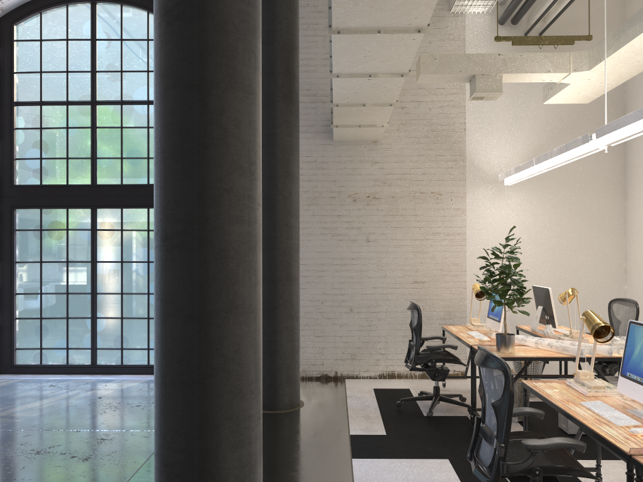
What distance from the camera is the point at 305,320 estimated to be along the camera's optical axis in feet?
23.1

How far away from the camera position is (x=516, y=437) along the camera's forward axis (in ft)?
10.6

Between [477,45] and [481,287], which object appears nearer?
[481,287]

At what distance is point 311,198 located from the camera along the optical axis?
7035 mm

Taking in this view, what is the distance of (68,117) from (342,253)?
4094mm

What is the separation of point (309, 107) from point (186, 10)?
181 inches

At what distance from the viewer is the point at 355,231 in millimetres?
7022

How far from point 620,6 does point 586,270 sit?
3334 mm

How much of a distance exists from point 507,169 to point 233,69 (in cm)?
519

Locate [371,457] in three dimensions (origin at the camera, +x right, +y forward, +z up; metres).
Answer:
(0.39, 4.32, -1.62)

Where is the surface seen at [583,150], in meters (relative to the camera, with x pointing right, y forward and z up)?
(2.14, 4.55, 0.81)

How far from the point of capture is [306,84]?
23.1ft

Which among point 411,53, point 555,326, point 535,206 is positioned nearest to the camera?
point 411,53

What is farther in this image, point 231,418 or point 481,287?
point 481,287

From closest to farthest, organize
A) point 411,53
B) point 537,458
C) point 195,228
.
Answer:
point 195,228, point 537,458, point 411,53

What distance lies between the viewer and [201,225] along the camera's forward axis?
8.29ft

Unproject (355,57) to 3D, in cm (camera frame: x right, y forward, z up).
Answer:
(24, 400, 138)

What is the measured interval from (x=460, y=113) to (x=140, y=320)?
4.95 metres

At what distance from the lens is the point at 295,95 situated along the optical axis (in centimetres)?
575

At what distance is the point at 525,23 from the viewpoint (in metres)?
6.99

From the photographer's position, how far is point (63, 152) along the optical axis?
7.44 meters

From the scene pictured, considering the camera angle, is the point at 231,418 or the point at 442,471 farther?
the point at 442,471

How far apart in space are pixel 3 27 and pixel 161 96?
6335 mm
